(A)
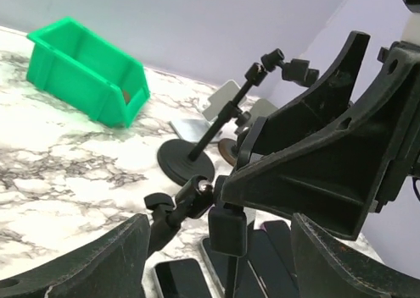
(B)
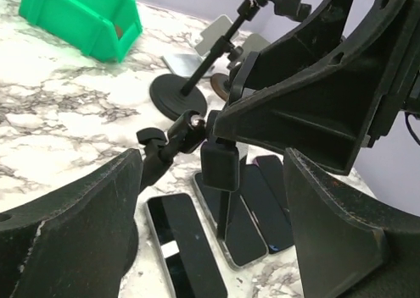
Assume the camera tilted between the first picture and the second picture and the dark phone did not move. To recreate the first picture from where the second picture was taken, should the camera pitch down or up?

up

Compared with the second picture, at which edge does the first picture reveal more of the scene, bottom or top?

top

